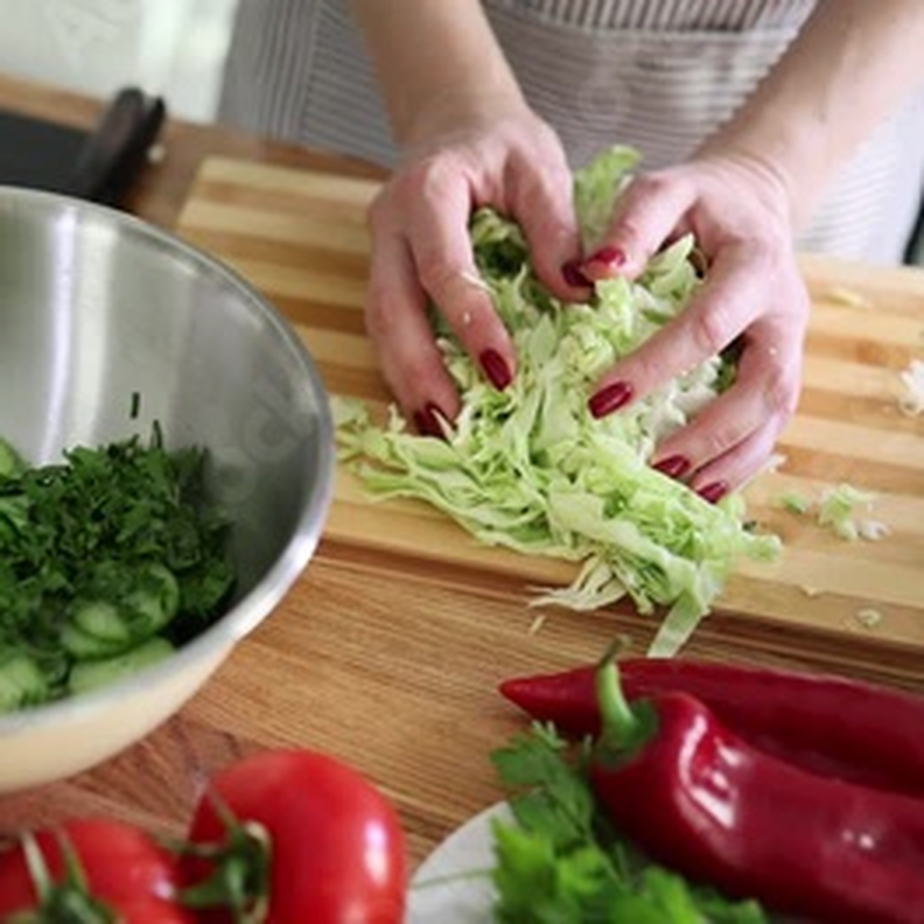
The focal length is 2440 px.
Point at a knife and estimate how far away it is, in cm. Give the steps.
Location: (117, 148)
Endpoints: (85, 197), (148, 96)
Size in pixels = √((148 - 85)² + (197 - 96)²) = 119 px
Real size ≈ 5.5 cm
Depth = focal length × real size / size in pixels = 2440 × 5.5 / 119 = 112.8 cm
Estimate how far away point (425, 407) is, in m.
0.982
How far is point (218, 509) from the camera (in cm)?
91.2
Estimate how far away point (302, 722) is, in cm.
88.0
